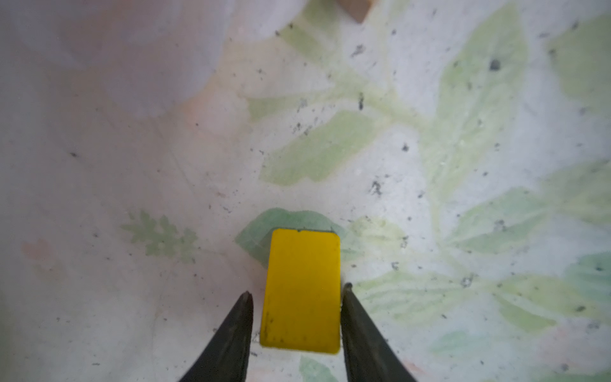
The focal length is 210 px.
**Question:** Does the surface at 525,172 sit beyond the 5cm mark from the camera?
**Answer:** yes

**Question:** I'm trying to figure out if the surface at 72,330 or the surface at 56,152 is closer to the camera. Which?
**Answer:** surface at 56,152

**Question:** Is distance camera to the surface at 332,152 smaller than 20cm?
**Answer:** yes

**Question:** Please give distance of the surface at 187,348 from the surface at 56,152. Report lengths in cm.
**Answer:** 10.8

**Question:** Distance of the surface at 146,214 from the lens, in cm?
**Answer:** 9.5

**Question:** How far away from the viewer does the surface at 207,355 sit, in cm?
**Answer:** 6.3

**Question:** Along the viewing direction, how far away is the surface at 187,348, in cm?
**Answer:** 11.7

